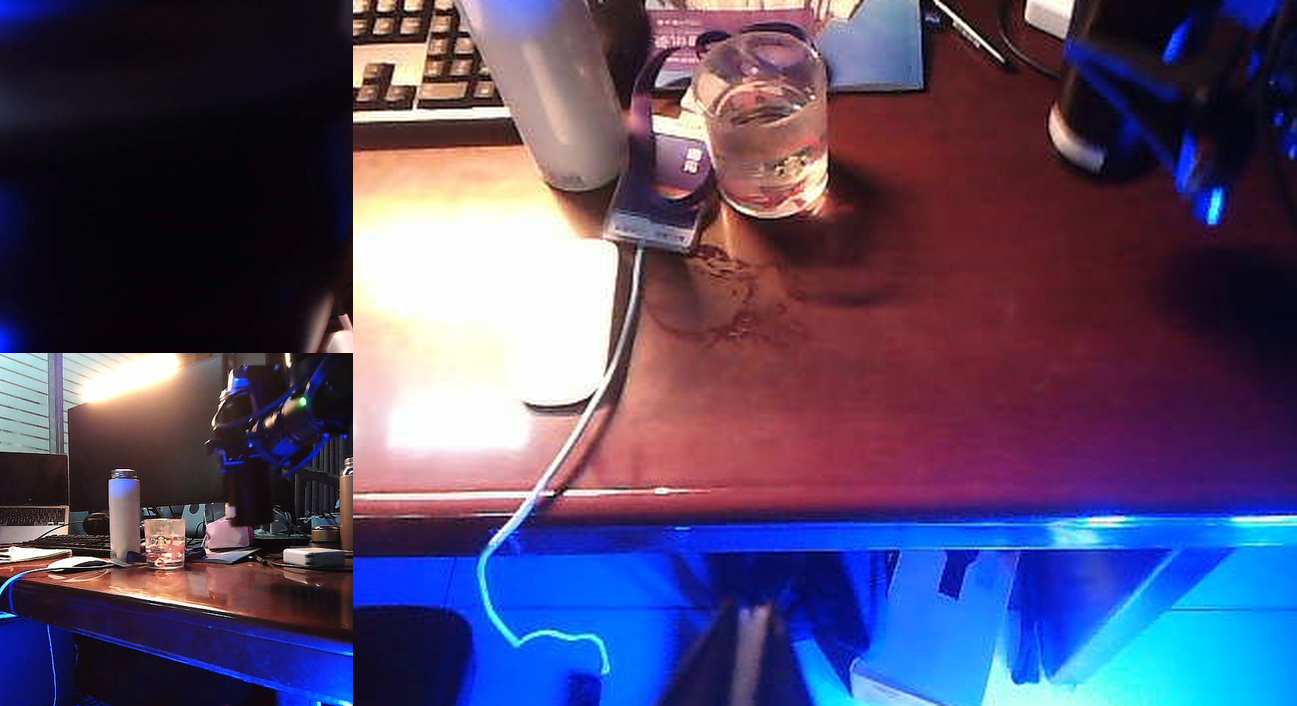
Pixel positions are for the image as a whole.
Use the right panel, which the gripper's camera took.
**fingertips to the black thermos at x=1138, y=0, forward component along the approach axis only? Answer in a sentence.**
Moving straight along its axis, the tool tip reaches the level of the black thermos at x=1138, y=0 after 34.3 cm.

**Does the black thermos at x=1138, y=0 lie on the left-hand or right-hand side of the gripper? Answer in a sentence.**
For alignment with the black thermos at x=1138, y=0, the direction of travel is right.

